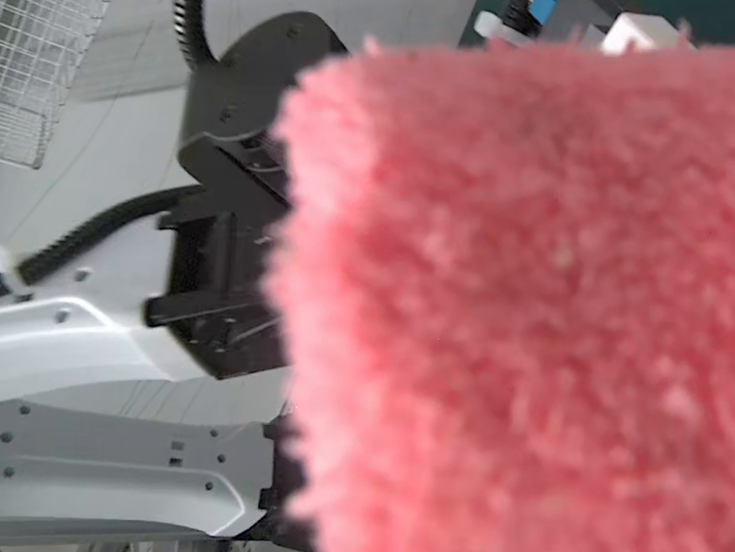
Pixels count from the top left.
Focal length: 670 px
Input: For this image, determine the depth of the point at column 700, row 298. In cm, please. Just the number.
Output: 4.8
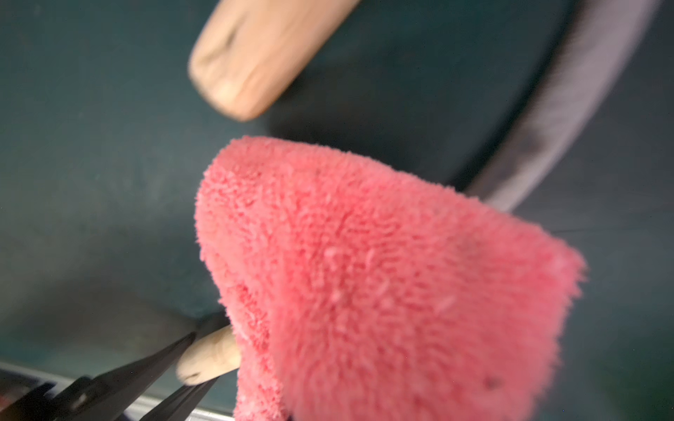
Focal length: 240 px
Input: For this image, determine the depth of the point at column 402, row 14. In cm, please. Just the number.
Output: 7.6
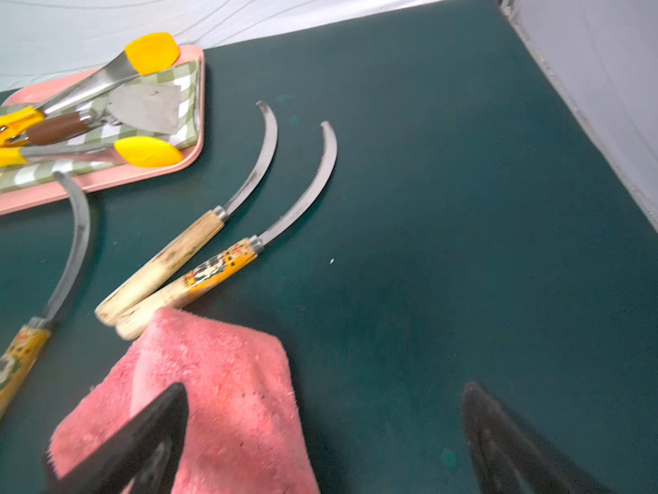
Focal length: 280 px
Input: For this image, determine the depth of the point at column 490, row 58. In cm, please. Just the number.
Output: 35.9
